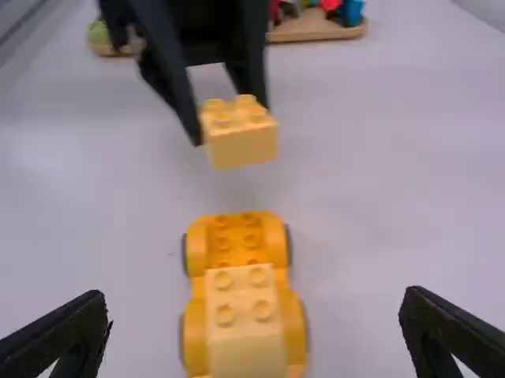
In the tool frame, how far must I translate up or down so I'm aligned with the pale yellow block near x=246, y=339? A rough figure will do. 4 centimetres down.
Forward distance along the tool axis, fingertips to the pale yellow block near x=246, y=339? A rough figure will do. Roughly 2 centimetres.
